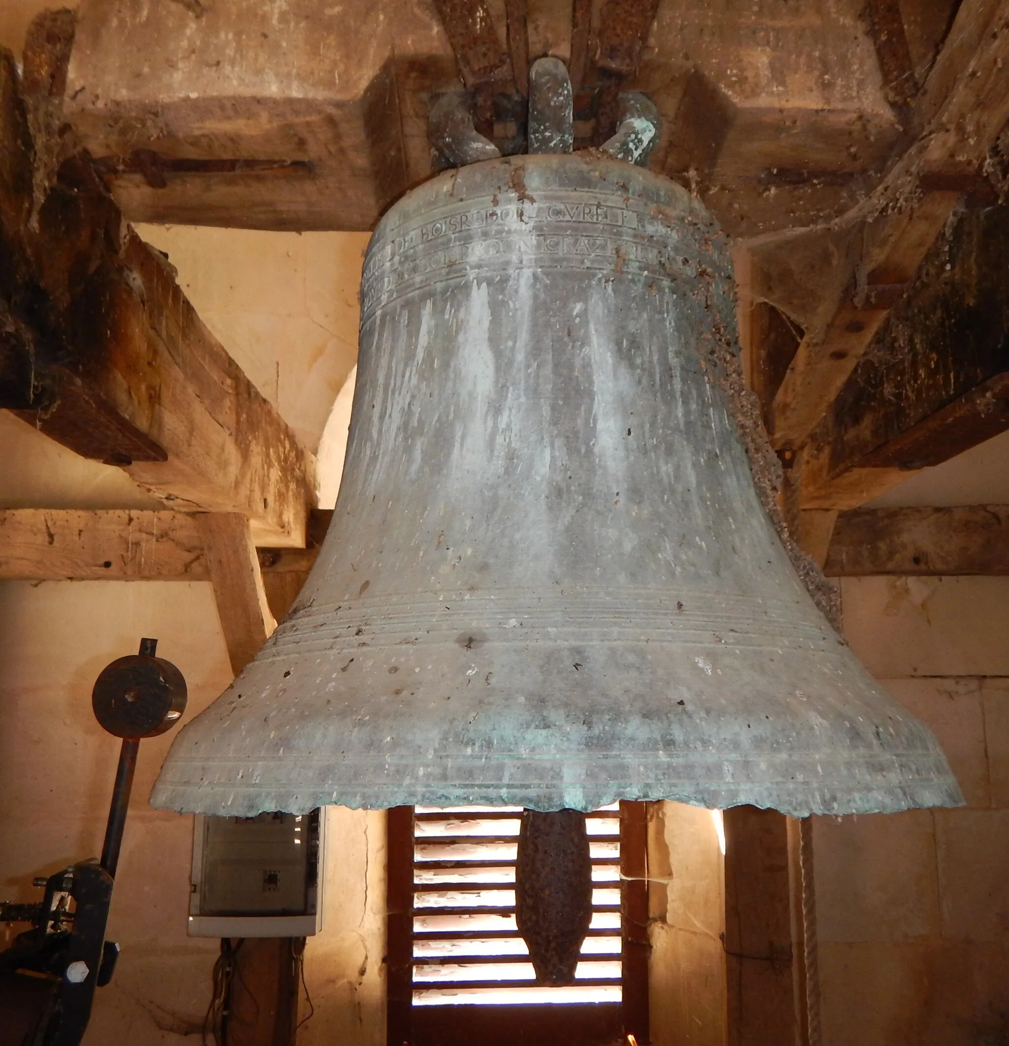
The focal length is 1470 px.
[request] Can you measure the white electrical box at 256,876 to the large bronze bell at 553,542? (in m)
[reply] about 1.69m
[request] Guess how far the point at 946,259 is from the lens. (in m)
[reply] about 2.01m
[request] Between the point at 946,259 and the black metal rod at 122,787, what's the distance? (in m)
[reply] about 1.48m
[request] the large bronze bell further than 0.6m from cam
Answer yes or no.
[reply] yes
[request] How far back from the lens is the black metal rod at 122,787? (in m)
[reply] about 2.35m
[request] What distance is there between the point at 611,374 and the point at 64,738? (in m)
[reply] about 1.94m
[request] Looking from the camera, how much further away is the white electrical box at 256,876 than the point at 611,374? (in m)
[reply] about 1.36m
[request] Quick one: depth of the point at 69,534? (in m)
[reply] about 3.00m
